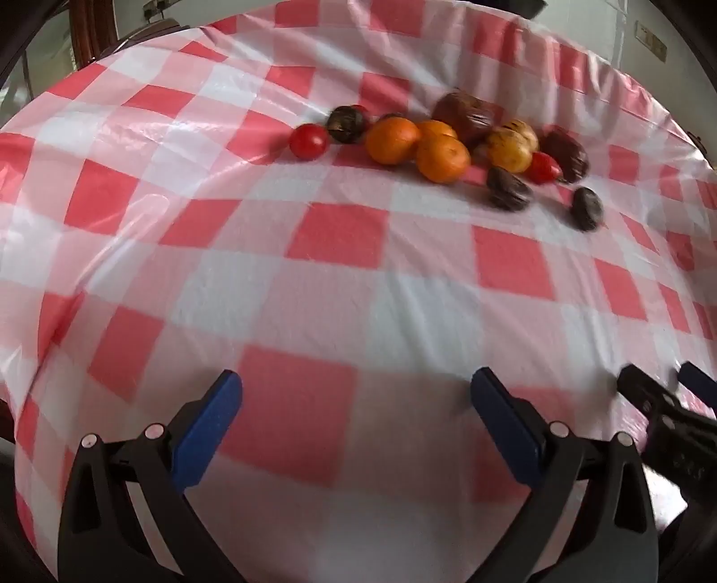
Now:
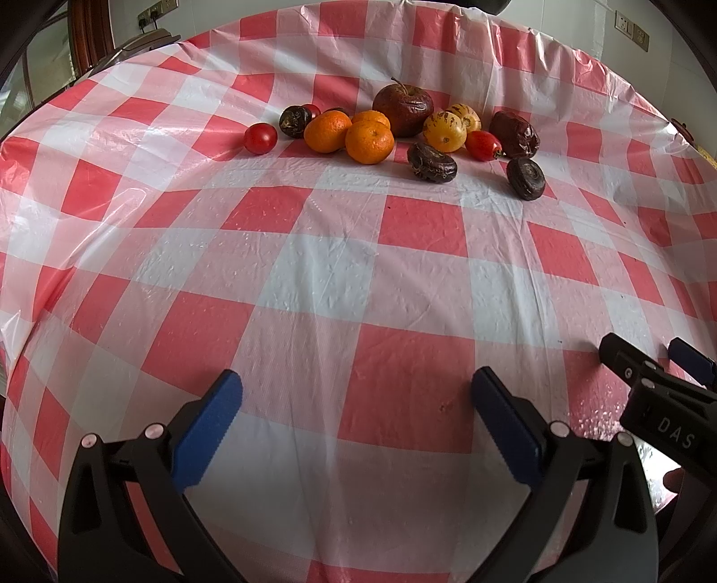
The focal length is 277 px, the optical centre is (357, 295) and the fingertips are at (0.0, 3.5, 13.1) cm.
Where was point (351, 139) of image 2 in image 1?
[426, 155]
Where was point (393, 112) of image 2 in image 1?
[460, 126]
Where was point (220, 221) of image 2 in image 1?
[282, 246]
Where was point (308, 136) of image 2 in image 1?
[371, 145]
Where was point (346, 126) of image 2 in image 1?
[416, 138]
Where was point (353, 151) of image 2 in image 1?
[426, 169]
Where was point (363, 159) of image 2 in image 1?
[436, 178]
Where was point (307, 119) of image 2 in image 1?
[362, 123]
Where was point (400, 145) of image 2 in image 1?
[472, 165]
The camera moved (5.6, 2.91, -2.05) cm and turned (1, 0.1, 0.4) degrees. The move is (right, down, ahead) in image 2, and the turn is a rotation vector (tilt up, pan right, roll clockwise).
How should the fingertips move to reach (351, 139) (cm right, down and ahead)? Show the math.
Match in image 1: (426, 155)
Lens distortion: too large to triangulate
Depth by eye ≈ 20.6 cm
Right of the camera ≈ -0.5 cm
Down from the camera ≈ -13.1 cm
Offset = (right, down, depth) - fingertips = (-0.5, -13.1, 20.6) - (0.0, 3.5, 13.1) = (-0.5, -16.6, 7.5) cm
Would closing now pinch that exact spot? no
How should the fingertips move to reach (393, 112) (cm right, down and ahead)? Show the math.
Match in image 1: (460, 126)
Lens distortion: too large to triangulate
Depth by eye ≈ 23.4 cm
Right of the camera ≈ 3.7 cm
Down from the camera ≈ -18.5 cm
Offset = (right, down, depth) - fingertips = (3.7, -18.5, 23.4) - (0.0, 3.5, 13.1) = (3.7, -22.0, 10.3) cm
Would closing now pinch that exact spot? no
